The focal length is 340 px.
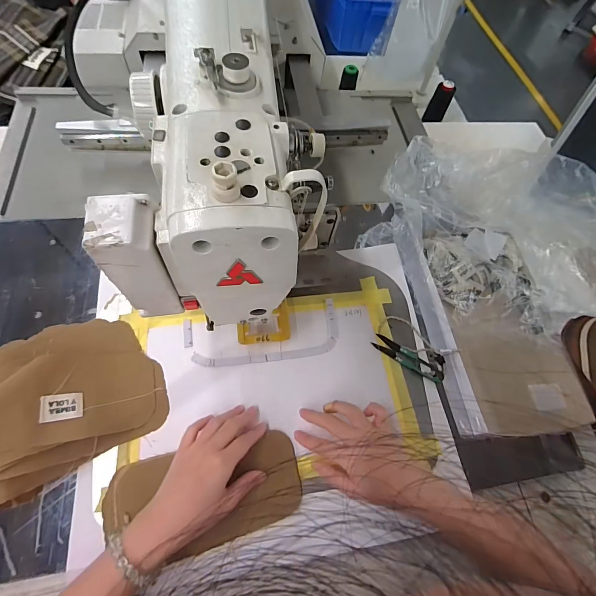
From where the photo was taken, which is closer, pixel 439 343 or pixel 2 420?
pixel 2 420

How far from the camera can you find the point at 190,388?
43.1 centimetres

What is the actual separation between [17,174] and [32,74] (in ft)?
0.989

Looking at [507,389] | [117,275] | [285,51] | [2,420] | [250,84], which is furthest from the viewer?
[285,51]

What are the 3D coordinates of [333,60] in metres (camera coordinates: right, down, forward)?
(0.107, -0.719, 1.022)

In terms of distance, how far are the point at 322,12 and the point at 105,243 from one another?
2.100m

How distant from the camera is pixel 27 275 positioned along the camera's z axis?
1.591 feet

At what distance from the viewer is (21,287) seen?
1.547 feet

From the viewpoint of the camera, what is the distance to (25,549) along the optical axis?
0.344 m

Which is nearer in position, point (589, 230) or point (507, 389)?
point (507, 389)

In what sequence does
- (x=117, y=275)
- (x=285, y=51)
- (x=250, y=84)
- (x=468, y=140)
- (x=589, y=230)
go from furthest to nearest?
(x=468, y=140) > (x=285, y=51) > (x=589, y=230) > (x=250, y=84) > (x=117, y=275)

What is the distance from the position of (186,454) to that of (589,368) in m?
0.544

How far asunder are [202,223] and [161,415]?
0.922 ft

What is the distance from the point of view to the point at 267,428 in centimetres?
41.7

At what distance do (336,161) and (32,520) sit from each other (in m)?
0.657

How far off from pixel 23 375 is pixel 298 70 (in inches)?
26.69

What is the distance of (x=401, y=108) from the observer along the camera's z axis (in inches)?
29.81

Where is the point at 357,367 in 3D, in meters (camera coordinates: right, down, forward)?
(0.081, 0.096, 0.465)

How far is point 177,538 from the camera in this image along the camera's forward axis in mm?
320

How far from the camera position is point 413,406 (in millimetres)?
454

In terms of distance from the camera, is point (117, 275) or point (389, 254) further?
point (389, 254)

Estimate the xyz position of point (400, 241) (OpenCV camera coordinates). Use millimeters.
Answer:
(168, -93, 556)

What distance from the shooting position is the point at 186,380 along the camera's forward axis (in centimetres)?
43.4
